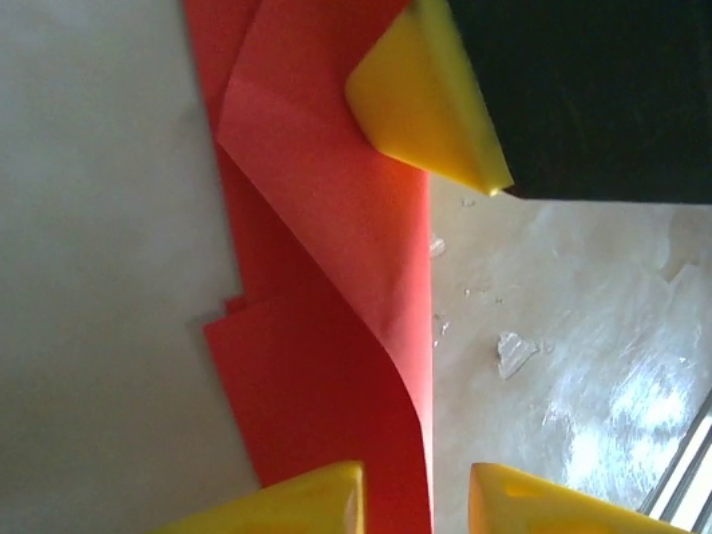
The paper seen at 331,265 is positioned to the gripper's left.
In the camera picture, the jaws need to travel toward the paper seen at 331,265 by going up.
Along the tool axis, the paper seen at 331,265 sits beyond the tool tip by 3.0 cm.
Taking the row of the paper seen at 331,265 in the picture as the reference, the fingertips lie below it.
